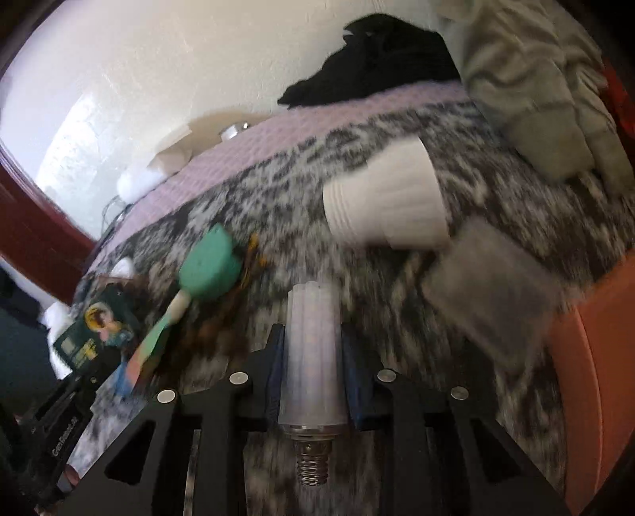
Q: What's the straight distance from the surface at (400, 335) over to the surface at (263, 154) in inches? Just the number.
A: 10
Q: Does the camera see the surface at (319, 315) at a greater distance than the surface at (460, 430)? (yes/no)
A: Yes
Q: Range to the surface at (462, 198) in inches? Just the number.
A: 6
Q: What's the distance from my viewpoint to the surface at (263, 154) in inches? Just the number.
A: 11
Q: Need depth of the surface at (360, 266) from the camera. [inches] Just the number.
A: 6
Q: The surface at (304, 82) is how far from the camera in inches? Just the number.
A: 12
